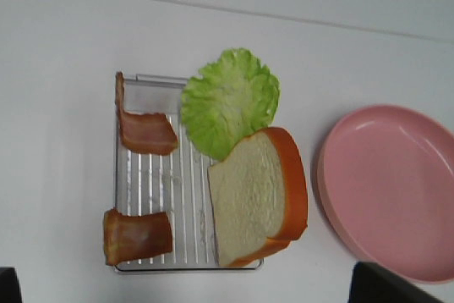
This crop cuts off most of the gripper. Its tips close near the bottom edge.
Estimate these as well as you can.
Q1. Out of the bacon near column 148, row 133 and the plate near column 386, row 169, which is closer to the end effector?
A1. bacon

